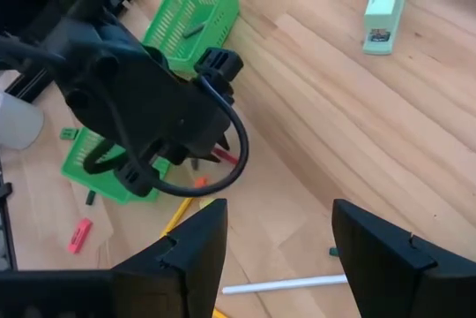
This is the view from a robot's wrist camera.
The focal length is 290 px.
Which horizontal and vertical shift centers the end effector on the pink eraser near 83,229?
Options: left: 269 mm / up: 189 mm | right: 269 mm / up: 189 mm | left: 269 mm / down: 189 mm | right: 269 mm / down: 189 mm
left: 269 mm / down: 189 mm

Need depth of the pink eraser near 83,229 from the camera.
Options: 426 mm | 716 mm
426 mm

